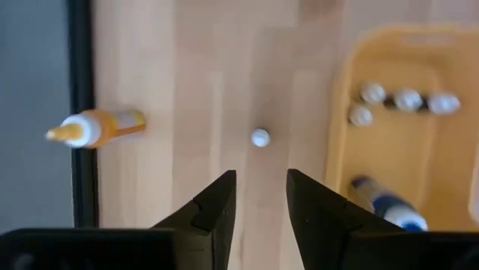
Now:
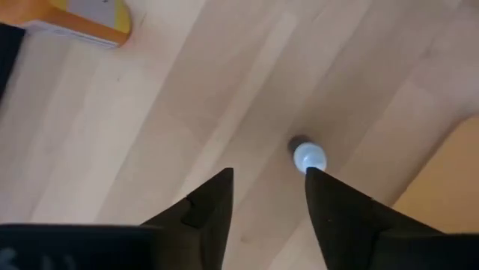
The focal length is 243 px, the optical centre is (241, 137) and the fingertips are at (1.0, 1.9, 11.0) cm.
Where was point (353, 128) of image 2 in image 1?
[284, 108]
